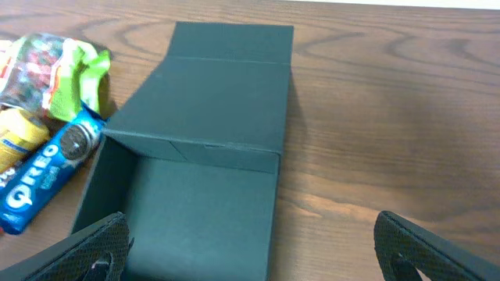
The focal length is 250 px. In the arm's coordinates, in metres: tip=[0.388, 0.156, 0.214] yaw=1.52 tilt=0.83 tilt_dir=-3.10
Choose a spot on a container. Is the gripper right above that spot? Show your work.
Container: at (195, 218)
Going straight down, the gripper lands at: (266, 242)
Gap right in the image ≈ -0.086 m
Gap up in the image ≈ 0.027 m
Image right, in the arm's axes = (cos(yaw), sin(yaw)) = (cos(1.52), sin(1.52)) = (0.051, 0.999)
Image up, in the arm's axes = (-sin(yaw), cos(yaw)) = (-0.999, 0.051)
Move = gap right · image right + gap up · image up = -0.086 · (0.051, 0.999) + 0.027 · (-0.999, 0.051) = (-0.031, -0.085) m
Goal = tip + move = (0.388, 0.156) + (-0.031, -0.085) = (0.357, 0.071) m
Length of the move = √((-0.031)² + (-0.085)²) = 0.090 m
Lined up (within 0.02 m)? 0.090 ≥ 0.02, so no
